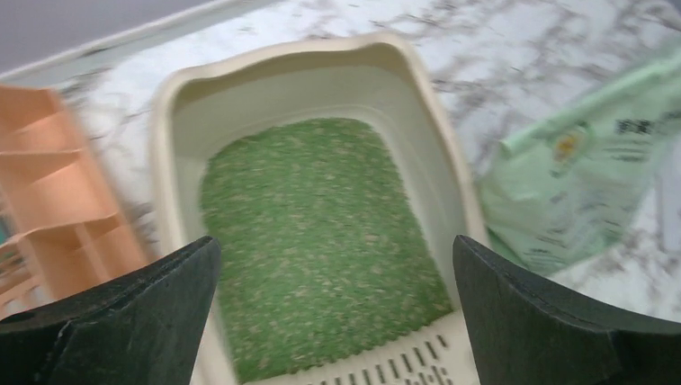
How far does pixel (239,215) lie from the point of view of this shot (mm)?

427

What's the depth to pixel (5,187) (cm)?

34.7

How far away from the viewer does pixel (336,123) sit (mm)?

474

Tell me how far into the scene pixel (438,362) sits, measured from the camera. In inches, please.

12.8

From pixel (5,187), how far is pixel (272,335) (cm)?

27.0

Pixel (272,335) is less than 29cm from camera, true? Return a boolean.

false

